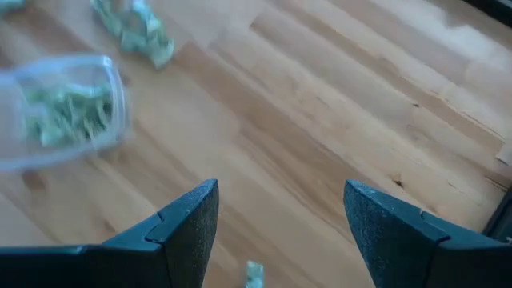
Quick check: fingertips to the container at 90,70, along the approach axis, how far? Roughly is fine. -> Around 9 inches to go.
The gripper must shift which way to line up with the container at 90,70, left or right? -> Going by the photo, left.
